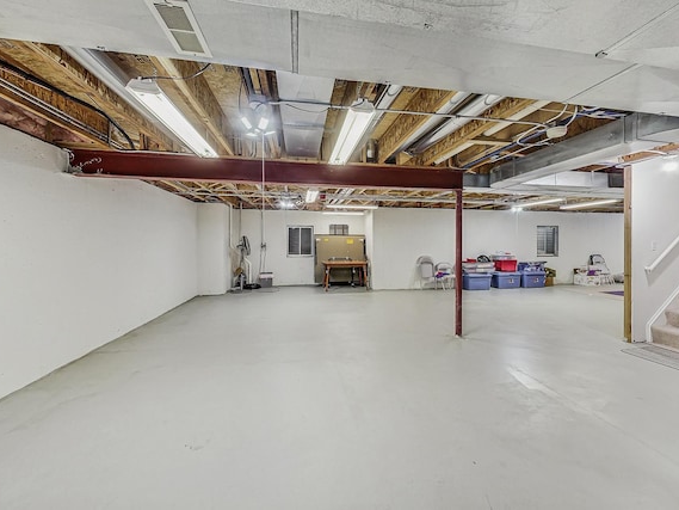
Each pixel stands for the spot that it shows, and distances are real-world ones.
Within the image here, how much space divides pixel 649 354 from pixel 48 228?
21.8ft

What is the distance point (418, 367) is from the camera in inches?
130

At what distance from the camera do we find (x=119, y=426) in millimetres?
2337

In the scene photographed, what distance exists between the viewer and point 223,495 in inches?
65.3

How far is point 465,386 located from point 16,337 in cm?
400

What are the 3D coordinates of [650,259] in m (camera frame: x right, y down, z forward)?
(4.11, 0.07, 3.94)

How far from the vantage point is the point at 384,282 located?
8.88m

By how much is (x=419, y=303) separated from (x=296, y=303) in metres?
2.65

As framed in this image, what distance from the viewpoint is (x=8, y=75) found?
90.4 inches

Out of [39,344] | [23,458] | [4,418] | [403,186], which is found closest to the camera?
[23,458]

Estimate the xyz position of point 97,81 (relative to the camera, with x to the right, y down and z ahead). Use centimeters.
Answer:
(-168, -120, 231)

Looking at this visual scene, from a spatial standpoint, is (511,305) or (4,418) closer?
(4,418)

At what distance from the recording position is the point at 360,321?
207 inches

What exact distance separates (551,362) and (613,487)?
6.45ft

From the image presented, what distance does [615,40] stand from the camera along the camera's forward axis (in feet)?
3.73

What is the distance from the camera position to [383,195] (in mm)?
6217

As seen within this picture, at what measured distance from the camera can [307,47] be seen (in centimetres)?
129

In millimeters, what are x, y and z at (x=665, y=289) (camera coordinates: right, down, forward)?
(4274, 456, 3911)

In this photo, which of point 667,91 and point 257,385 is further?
point 257,385

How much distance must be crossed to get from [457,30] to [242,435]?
2528 millimetres

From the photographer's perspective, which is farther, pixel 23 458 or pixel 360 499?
pixel 23 458

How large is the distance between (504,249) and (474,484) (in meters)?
9.14

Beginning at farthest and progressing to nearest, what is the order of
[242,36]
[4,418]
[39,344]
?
[39,344]
[4,418]
[242,36]
